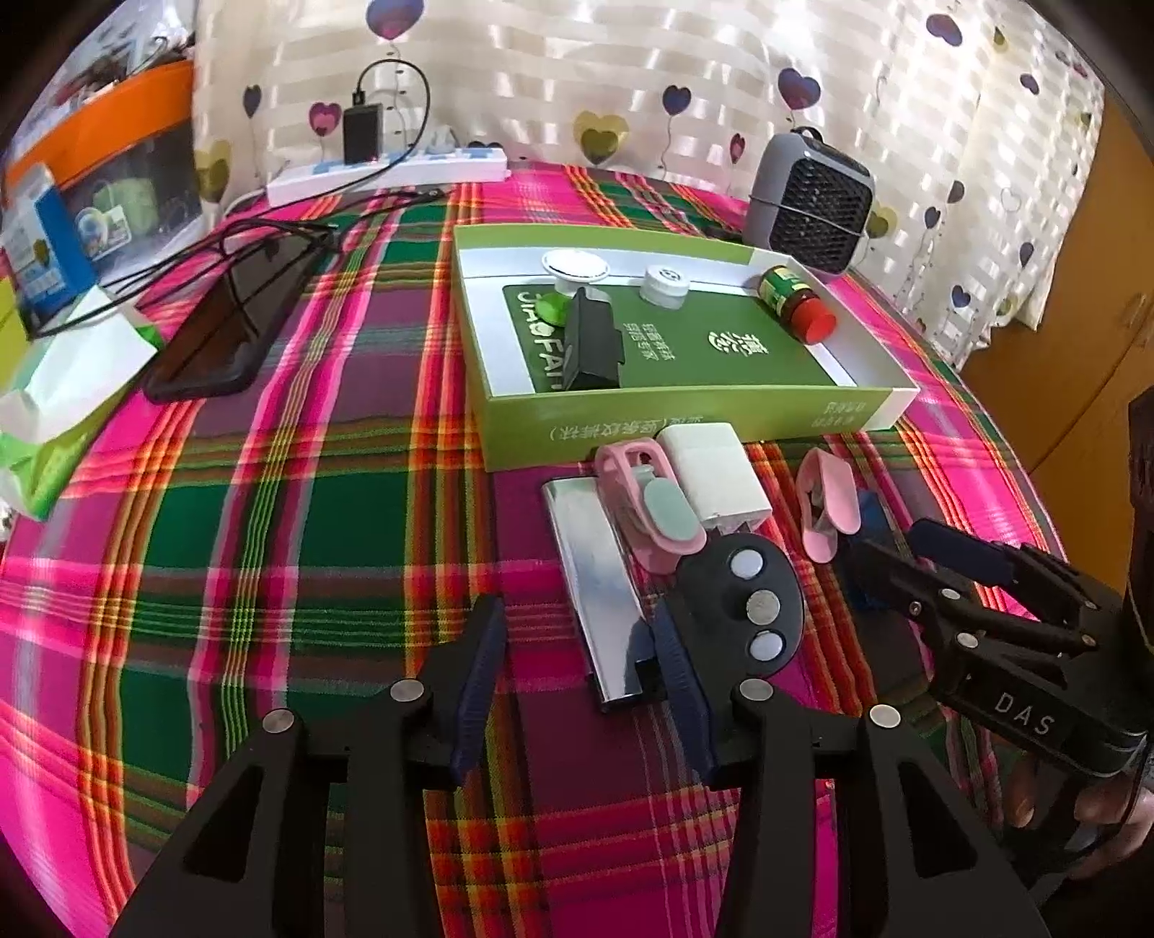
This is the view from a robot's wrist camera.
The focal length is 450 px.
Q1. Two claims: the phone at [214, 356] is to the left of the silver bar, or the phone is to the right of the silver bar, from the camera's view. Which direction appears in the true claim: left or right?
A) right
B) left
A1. B)

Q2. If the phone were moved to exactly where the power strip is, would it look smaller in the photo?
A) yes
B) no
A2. A)

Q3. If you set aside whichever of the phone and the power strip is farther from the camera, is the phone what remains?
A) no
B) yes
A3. B)

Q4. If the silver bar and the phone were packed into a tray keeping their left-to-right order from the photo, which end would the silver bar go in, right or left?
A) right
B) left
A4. A)

